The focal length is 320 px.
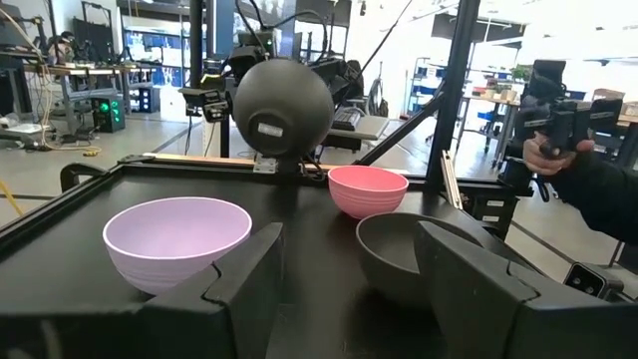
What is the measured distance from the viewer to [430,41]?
461.8 centimetres

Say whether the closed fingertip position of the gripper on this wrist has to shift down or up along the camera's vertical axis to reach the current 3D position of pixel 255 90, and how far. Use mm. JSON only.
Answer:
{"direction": "up", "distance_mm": 141}

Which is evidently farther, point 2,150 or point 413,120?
point 2,150

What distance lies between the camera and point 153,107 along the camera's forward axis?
5298 mm

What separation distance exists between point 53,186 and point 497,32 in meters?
5.86

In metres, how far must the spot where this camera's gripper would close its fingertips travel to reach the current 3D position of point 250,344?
0.05

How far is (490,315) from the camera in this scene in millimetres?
67

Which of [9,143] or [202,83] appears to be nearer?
[202,83]

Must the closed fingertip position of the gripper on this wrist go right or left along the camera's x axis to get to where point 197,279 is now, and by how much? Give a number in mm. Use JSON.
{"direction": "left", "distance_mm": 36}

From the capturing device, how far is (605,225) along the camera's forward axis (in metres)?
0.53

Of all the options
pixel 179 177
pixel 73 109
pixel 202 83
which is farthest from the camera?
pixel 73 109

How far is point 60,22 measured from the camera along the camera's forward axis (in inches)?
155.75

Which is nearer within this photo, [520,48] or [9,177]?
[9,177]

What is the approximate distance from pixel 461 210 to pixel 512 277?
0.68 m

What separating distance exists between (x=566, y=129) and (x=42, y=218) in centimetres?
80.3

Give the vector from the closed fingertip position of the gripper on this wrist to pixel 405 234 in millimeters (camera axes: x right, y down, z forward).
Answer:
(105, 53, 335)

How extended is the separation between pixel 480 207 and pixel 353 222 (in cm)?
43.5

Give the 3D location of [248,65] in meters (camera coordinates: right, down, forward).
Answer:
(-0.124, -0.200, 0.550)

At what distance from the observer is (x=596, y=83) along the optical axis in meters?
3.99

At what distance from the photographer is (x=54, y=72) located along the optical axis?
3537 mm

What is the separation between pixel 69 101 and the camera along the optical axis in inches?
151.62

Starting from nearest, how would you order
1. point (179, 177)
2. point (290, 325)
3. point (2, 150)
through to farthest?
point (290, 325) < point (179, 177) < point (2, 150)

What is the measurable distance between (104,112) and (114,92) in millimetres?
339

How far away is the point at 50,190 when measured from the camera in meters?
2.62

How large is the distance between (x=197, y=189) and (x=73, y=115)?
4.38 m

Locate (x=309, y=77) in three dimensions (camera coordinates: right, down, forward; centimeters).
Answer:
(-1.6, -14.5, 44.3)

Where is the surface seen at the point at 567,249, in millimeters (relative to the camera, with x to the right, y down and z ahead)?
(1922, 524, 2489)
